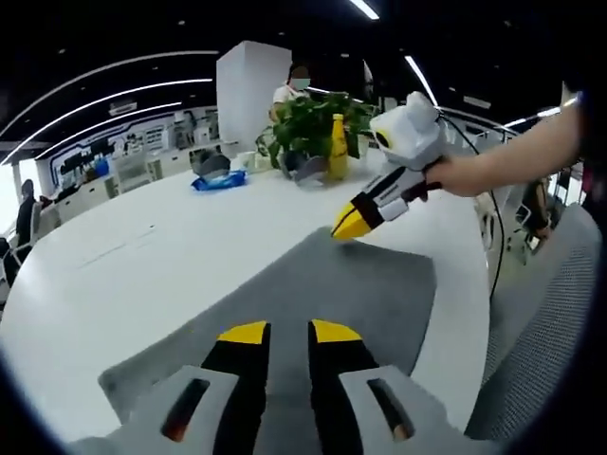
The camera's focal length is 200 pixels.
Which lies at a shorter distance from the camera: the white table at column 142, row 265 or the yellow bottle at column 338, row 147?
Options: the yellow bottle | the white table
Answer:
the white table
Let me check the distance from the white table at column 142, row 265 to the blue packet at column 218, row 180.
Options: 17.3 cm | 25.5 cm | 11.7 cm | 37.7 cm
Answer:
37.7 cm
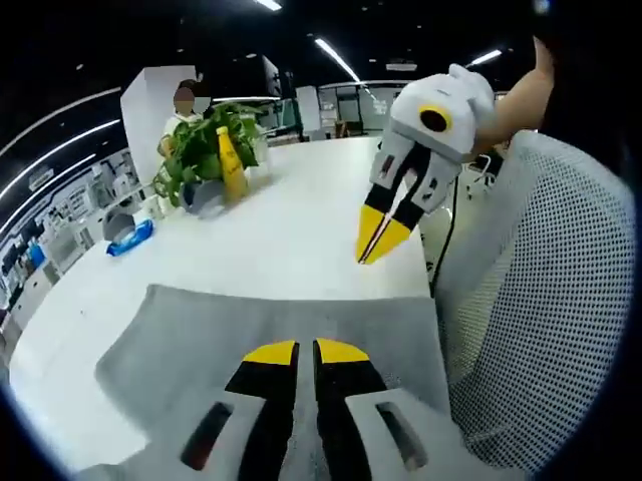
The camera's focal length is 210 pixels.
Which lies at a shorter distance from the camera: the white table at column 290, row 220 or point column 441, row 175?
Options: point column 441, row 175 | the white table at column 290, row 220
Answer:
point column 441, row 175
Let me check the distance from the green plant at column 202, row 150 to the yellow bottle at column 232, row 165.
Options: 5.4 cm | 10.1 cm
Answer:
10.1 cm
